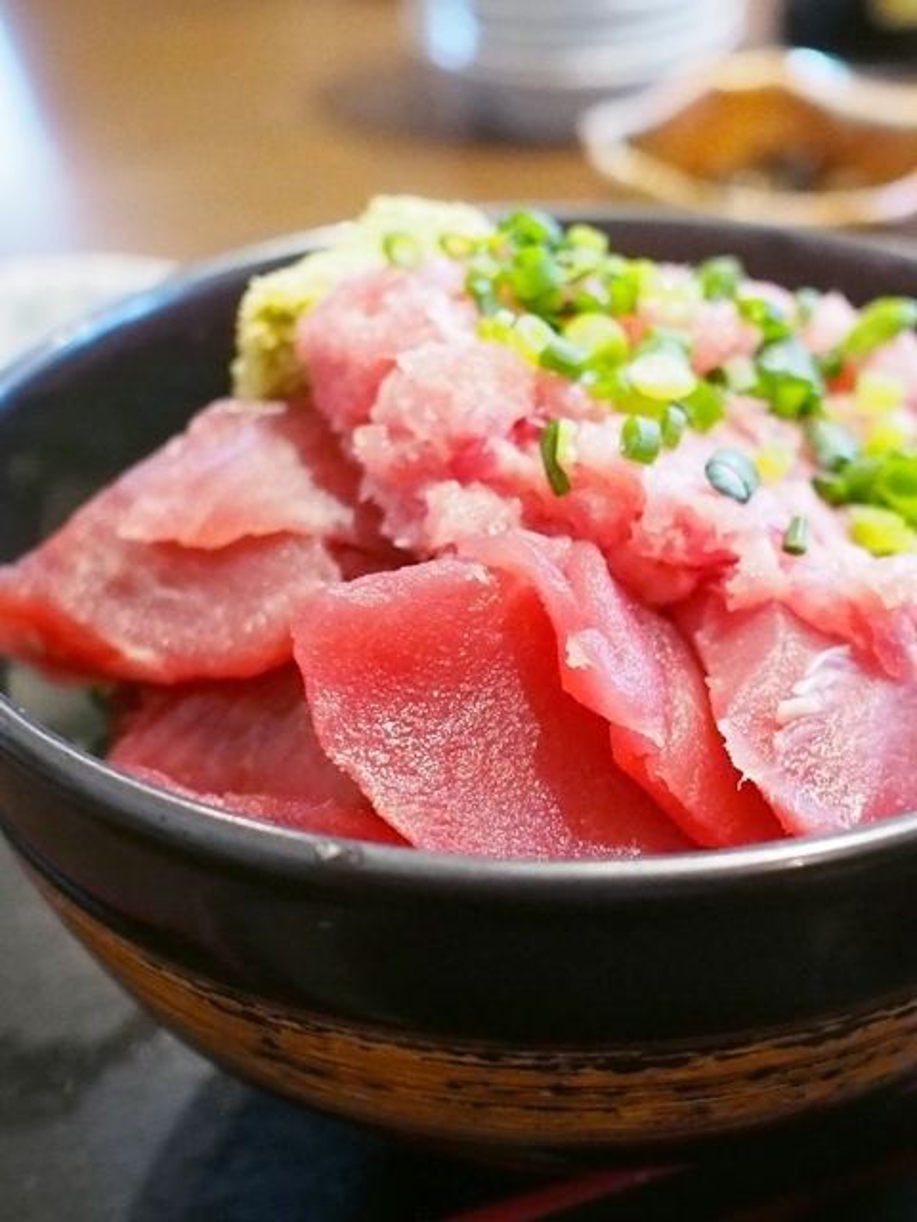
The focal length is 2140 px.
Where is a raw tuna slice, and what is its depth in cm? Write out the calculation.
Location: (467, 716)
Edge pixels: (318, 594), (677, 850)
Apparent span = √((677 - 318)² + (850 - 594)²) = 441 px
Real span ≈ 5.6 cm
Depth = focal length × real span / apparent span = 2140 × 5.6 / 441 = 27.2 cm
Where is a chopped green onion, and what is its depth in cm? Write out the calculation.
Location: (789, 379)
Edge pixels: (774, 342), (803, 415)
Apparent span = √((803 - 774)² + (415 - 342)²) = 79 px
Real span ≈ 1.2 cm
Depth = focal length × real span / apparent span = 2140 × 1.2 / 79 = 32.5 cm
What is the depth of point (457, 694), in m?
0.272
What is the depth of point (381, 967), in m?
0.243
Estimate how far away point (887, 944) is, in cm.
24.4
